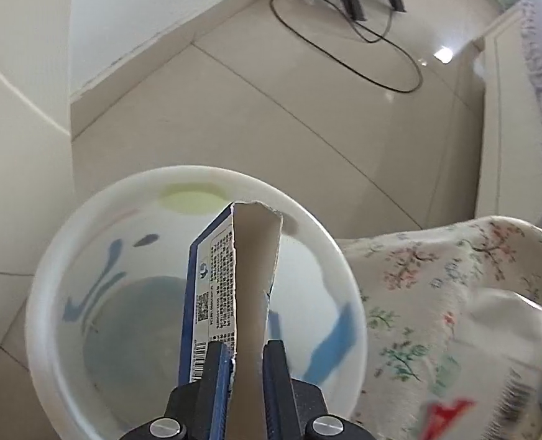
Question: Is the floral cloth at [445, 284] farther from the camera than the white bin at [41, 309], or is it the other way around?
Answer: That would be the floral cloth.

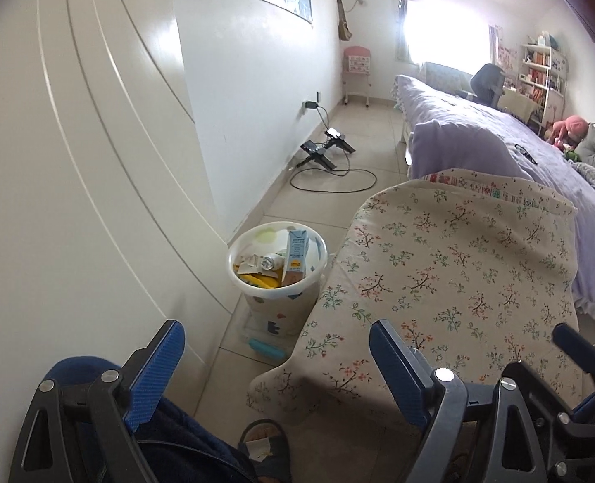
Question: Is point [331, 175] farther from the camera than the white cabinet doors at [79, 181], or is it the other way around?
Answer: That would be point [331, 175].

